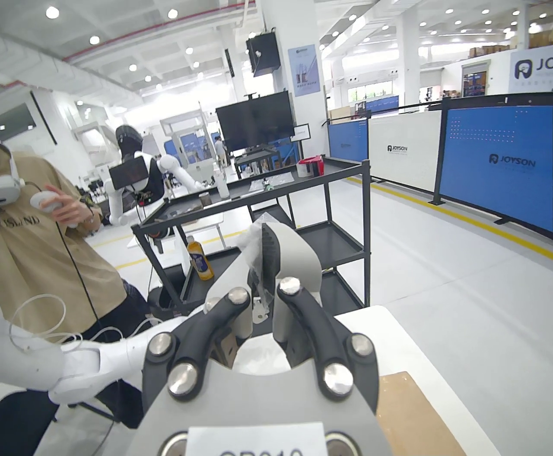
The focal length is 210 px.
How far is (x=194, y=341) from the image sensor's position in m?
0.065

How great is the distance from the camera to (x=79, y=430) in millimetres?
962

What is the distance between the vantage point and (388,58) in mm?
4506

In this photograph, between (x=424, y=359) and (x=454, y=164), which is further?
(x=454, y=164)

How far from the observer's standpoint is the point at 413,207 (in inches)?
95.40

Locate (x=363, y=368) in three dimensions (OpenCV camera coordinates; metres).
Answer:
(0.027, 0.044, 0.062)

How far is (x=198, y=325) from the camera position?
2.80 inches

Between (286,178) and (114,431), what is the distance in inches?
60.27

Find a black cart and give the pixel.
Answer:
[341,166]

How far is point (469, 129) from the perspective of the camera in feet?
6.002

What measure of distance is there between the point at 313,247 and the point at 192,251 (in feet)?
1.683

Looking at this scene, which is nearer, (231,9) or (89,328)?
(89,328)

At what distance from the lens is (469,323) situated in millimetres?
1121

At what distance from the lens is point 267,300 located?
11.8cm

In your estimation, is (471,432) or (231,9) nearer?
(471,432)

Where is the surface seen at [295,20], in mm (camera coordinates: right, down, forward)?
(306, -3127, 2935)

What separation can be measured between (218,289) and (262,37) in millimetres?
4418

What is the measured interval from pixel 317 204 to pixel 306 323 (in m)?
2.925
